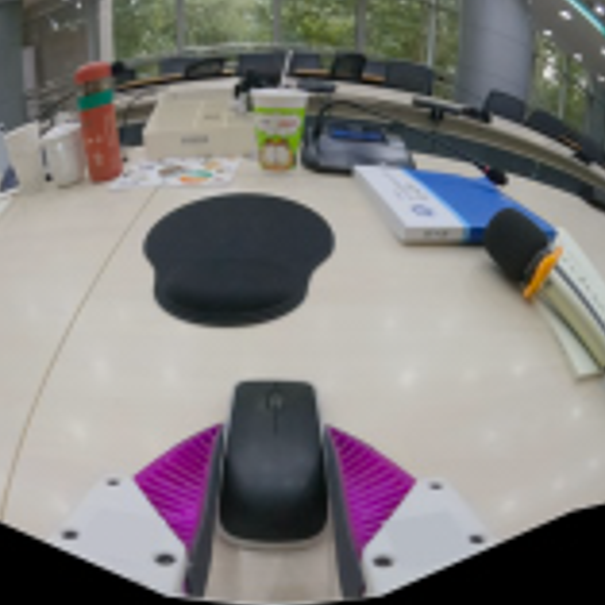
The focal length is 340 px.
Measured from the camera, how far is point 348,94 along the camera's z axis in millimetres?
1437

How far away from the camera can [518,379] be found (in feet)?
0.790

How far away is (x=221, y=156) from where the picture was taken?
57.6cm

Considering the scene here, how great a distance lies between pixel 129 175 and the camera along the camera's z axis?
506mm

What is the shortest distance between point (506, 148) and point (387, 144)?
63.97 inches

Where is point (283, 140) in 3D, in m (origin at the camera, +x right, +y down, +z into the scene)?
(-0.025, -0.240, 0.459)

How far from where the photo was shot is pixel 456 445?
0.649ft

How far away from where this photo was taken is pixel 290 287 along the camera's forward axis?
0.291m

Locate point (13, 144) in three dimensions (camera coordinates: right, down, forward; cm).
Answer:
(-52.7, -29.9, 38.9)

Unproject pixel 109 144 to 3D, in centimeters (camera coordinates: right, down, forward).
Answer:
(-32.1, -27.1, 45.8)

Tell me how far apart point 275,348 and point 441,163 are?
2.113 feet

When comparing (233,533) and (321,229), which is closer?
(233,533)

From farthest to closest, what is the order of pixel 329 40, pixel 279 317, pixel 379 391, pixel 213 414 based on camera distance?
pixel 329 40 → pixel 279 317 → pixel 379 391 → pixel 213 414

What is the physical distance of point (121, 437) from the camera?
183 millimetres

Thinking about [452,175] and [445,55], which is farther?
[445,55]

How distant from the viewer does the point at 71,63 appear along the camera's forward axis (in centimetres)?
306.3

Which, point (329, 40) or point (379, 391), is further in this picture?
point (329, 40)

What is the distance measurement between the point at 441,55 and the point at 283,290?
5670mm

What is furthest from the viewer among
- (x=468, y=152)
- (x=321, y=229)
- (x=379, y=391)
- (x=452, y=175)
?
(x=468, y=152)

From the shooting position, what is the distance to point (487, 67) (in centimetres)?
260.7

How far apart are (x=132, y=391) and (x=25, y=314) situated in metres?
0.169

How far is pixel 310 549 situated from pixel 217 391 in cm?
12.2

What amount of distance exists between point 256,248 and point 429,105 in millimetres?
1610
